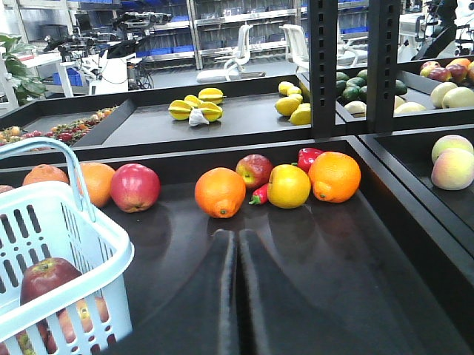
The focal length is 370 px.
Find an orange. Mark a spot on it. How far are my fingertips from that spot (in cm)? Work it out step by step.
Where the fingertips would meet: at (237, 261), depth ≈ 12.0 cm
Orange: at (220, 191), depth ≈ 64.3 cm
Ahead = object depth - fingertip depth = 64.3 - 12.0 = 52.3 cm
Right of the fingertips ≈ -2.9 cm
Down from the fingertips ≈ 0.7 cm
Total distance = √(ahead² + right² + down²) = √(52.3² + (-2.9)² + 0.7²) = 52.4 cm
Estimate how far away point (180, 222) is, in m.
0.686
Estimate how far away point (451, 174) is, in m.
0.646
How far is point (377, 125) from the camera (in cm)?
79.9
